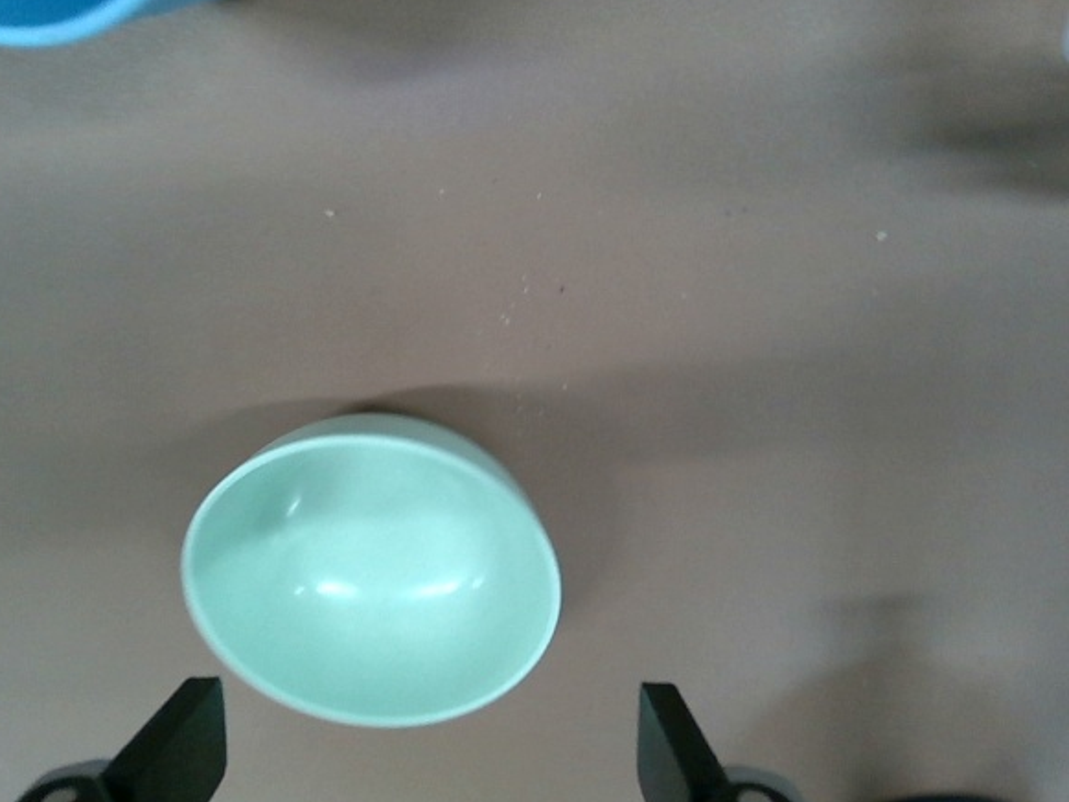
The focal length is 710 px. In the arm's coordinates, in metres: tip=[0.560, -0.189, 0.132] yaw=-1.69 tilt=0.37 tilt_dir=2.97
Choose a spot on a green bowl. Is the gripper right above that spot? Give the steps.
Green bowl: at (372, 565)
Where the gripper would land: (459, 436)
Gap right in the image ≈ -0.039 m
Gap up in the image ≈ -0.062 m
Image right, in the arm's axes = (cos(yaw), sin(yaw)) = (cos(-1.69), sin(-1.69)) = (-0.119, -0.993)
Image up, in the arm's axes = (-sin(yaw), cos(yaw)) = (0.993, -0.119)
Move = gap right × image right + gap up × image up = -0.039 × (-0.119, -0.993) + (-0.062) × (0.993, -0.119) = (-0.057, 0.046) m
Target = tip + move = (0.560, -0.189) + (-0.057, 0.046) = (0.503, -0.143) m
Distance to move = √((-0.057)² + 0.046²) = 0.073 m
Lined up (within 0.02 m)? 0.073 ≥ 0.02, so no
